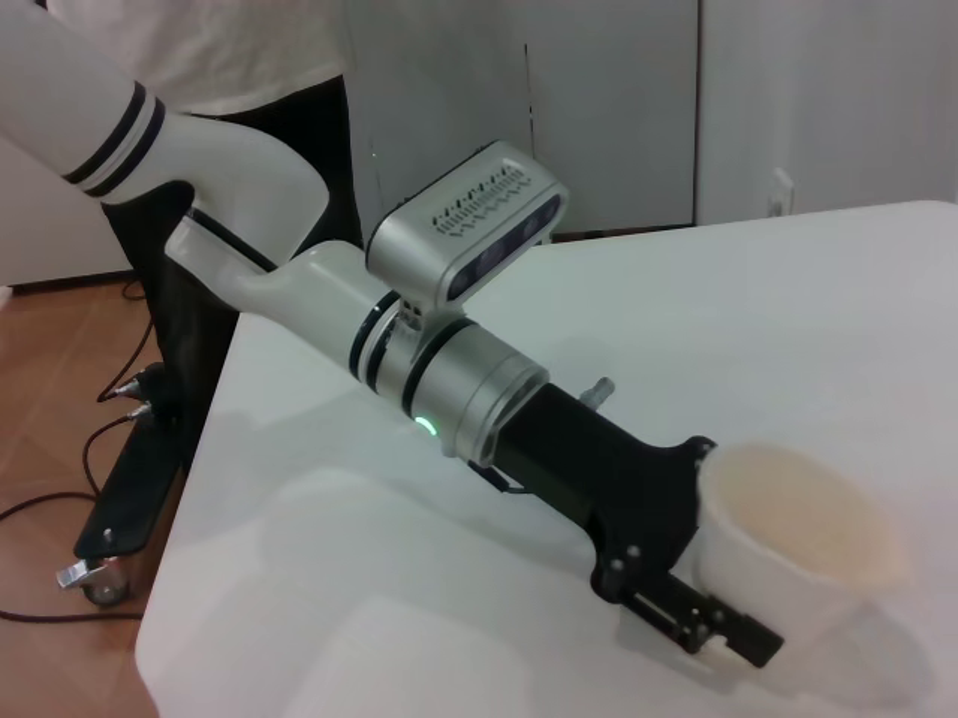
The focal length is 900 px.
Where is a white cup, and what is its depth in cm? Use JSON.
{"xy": [759, 564], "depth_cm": 34.4}
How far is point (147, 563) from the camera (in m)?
1.58
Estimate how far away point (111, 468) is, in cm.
185.4
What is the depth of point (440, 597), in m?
0.46
